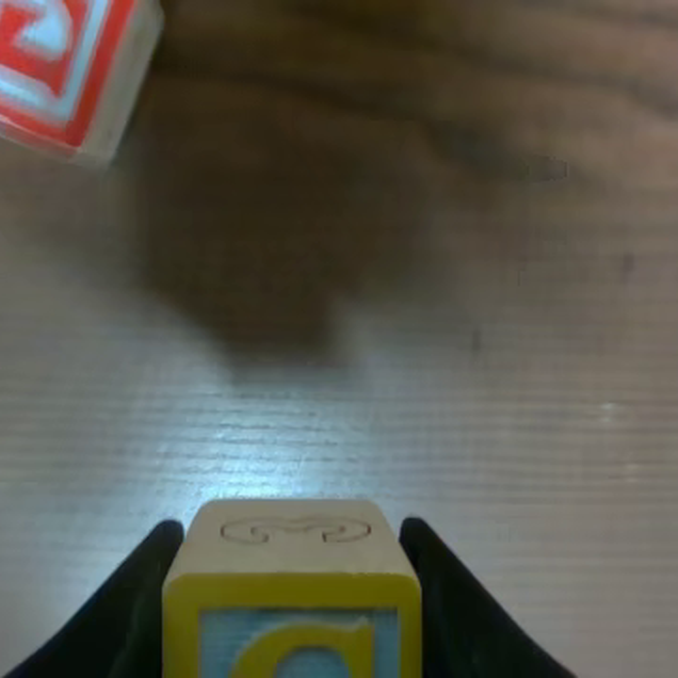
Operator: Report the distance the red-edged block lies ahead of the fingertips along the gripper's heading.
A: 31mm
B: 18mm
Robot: A
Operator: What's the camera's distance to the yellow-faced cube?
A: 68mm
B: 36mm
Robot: A
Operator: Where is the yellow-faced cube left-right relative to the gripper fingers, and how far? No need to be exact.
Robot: Right 2mm
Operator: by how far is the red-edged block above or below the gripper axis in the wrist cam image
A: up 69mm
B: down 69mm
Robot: A
